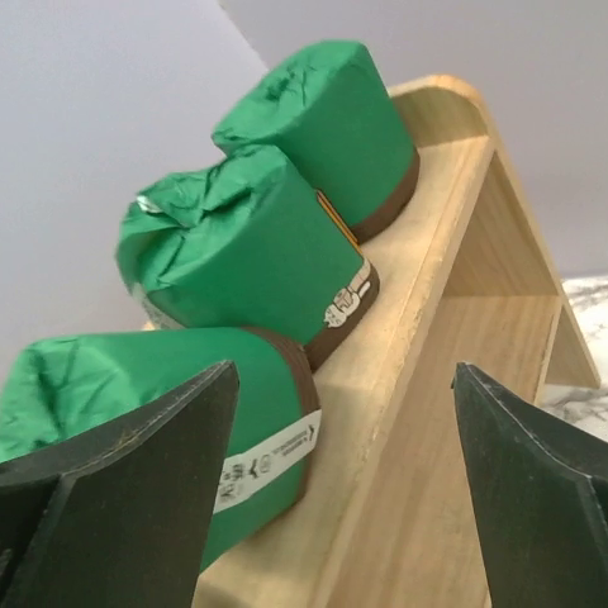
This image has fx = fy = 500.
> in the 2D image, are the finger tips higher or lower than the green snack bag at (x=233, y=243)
Lower.
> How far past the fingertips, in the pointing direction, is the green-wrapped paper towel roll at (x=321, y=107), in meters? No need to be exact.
0.21 meters.
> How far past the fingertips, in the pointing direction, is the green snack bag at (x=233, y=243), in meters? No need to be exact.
0.11 meters.
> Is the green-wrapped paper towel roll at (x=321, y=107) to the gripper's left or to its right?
Left.
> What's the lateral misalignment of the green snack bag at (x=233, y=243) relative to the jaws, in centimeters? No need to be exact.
6 centimeters left.
